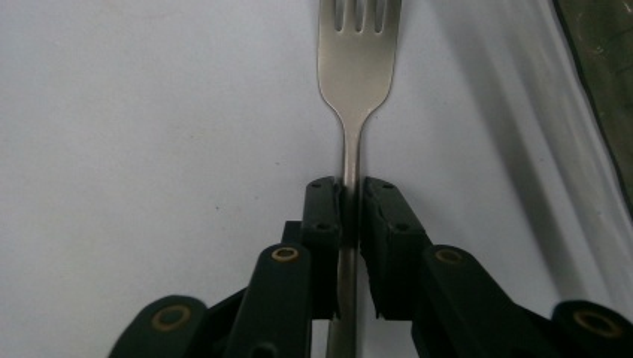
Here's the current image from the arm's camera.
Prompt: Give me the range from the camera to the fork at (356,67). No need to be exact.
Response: 8 cm.

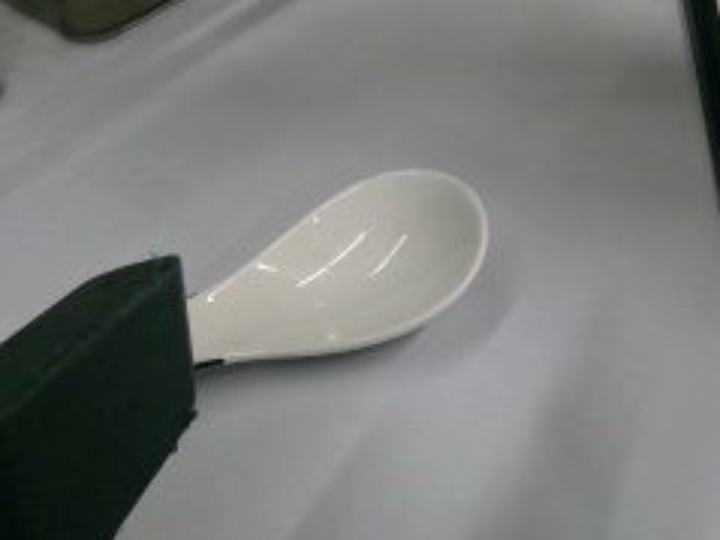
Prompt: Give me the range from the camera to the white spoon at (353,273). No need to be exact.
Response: 16 cm.

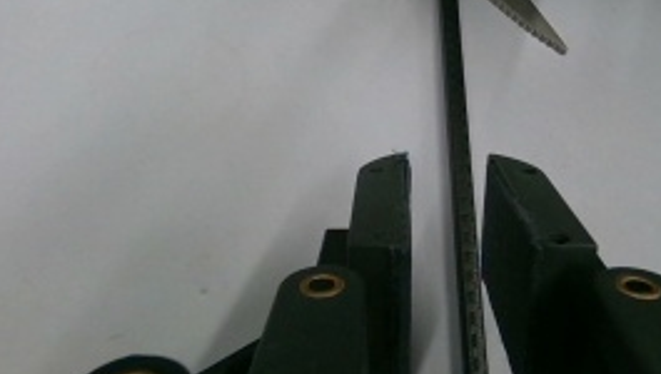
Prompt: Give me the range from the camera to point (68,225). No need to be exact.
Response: 13 cm.

